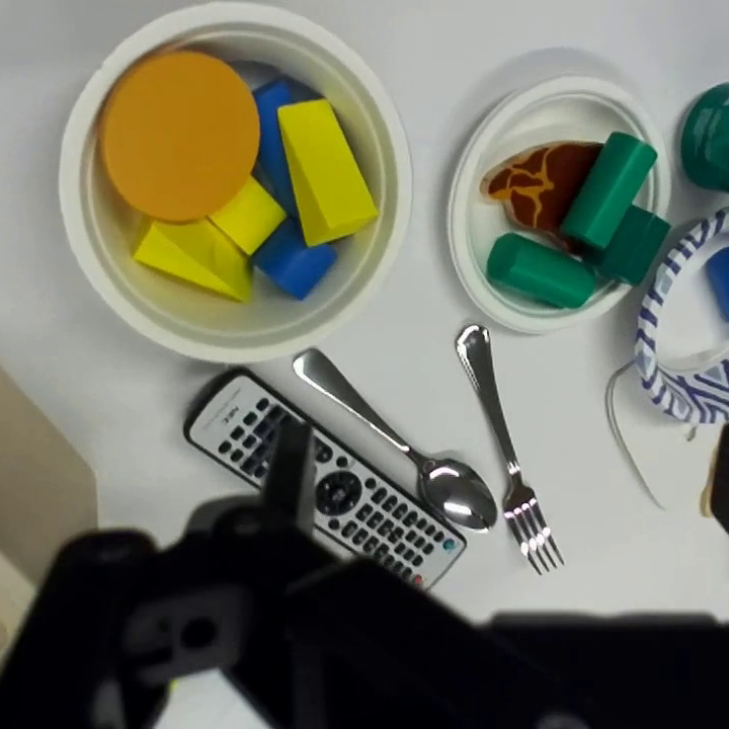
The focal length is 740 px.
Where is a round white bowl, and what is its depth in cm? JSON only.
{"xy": [220, 330], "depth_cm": 35.5}
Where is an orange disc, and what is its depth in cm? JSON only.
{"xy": [179, 117], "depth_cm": 31.1}
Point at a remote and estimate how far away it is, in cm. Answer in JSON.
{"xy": [369, 517], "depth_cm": 45.6}
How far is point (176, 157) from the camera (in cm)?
31.7
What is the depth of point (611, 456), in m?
0.54
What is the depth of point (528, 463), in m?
0.52
